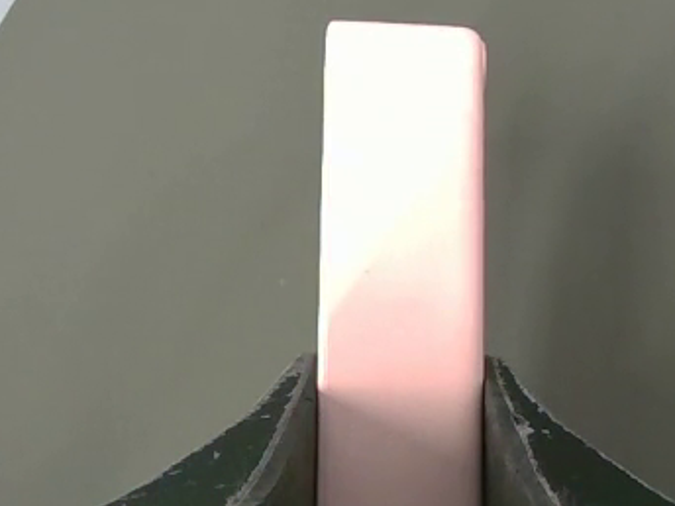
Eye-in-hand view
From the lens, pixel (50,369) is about 292mm away.
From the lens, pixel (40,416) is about 287mm away.
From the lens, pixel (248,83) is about 275mm away.
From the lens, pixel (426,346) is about 120mm away.
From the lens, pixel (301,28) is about 268mm away.
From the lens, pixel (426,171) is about 123mm away.
